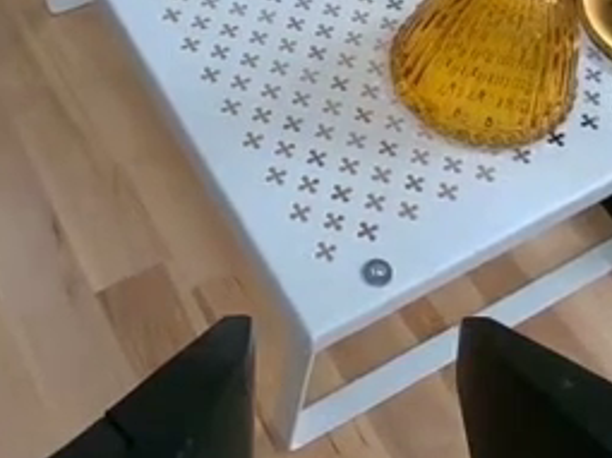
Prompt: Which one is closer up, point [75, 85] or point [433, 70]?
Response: point [433, 70]

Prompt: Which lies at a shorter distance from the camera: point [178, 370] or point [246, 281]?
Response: point [178, 370]

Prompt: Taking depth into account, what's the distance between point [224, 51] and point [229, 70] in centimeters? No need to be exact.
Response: 1cm

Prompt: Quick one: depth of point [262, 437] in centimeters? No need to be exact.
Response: 37cm

